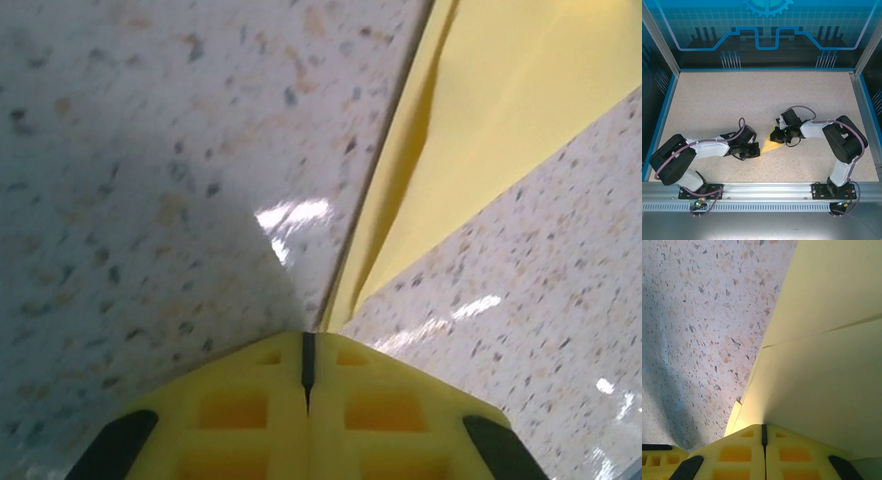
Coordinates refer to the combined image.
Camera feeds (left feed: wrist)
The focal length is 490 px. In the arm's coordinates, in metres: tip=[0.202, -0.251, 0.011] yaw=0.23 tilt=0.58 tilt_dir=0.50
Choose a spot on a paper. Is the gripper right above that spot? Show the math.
Paper: pixel (515, 70)
Going straight down, the gripper lands at: (302, 351)
Error right in the picture ≈ 0.052 m
Error up in the picture ≈ 0.051 m
Picture right, in the arm's axes = (cos(yaw), sin(yaw)) = (cos(0.23), sin(0.23)) = (0.974, 0.228)
Picture up, in the arm's axes = (-sin(yaw), cos(yaw)) = (-0.228, 0.974)
Move = error right · picture right + error up · picture up = 0.052 · (0.974, 0.228) + 0.051 · (-0.228, 0.974) = (0.039, 0.062) m
Target = tip + move = (0.202, -0.251) + (0.039, 0.062) = (0.241, -0.189) m
Length of the move = √(0.039² + 0.062²) = 0.073 m
Lined up (within 0.02 m)? 0.073 ≥ 0.02, so no
